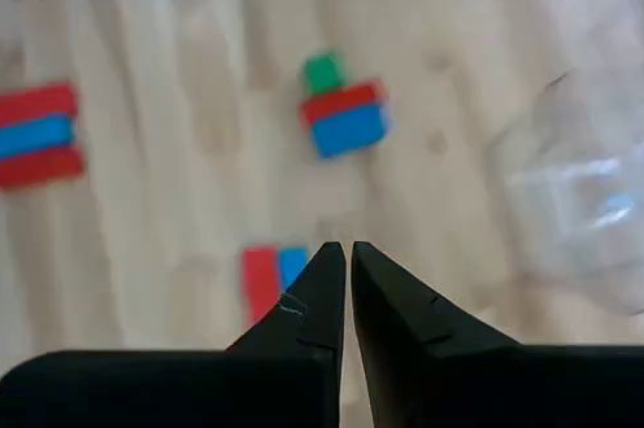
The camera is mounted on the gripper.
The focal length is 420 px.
If you scatter-plot the objects' pixel coordinates on matplotlib's default y-up axes without inverting them, which of the blue block located at (44, 134) or the green block located at (323, 65) is plotted higher?
a: the blue block
b: the green block
Answer:
a: the blue block
In the camera's image, would moving the blue block located at (44, 134) straight to the left head it toward the green block located at (323, 65)?
a: no
b: yes
Answer:
a: no
Suppose the blue block located at (44, 134) is slid to the left in the camera's view while the gripper stays still. Relative to the gripper, is the blue block located at (44, 134) moving toward it or away from it?
a: toward it
b: away from it
Answer:
b: away from it
If one person said the red block located at (21, 105) is left of the green block located at (323, 65) and another said the green block located at (323, 65) is left of the red block located at (21, 105), which claim would be wrong, the first claim or the second claim?
a: the second claim
b: the first claim
Answer:
a: the second claim
Which of the blue block located at (44, 134) or the green block located at (323, 65) has the larger y coordinate if y increases upward in the image?
a: the blue block
b: the green block
Answer:
b: the green block
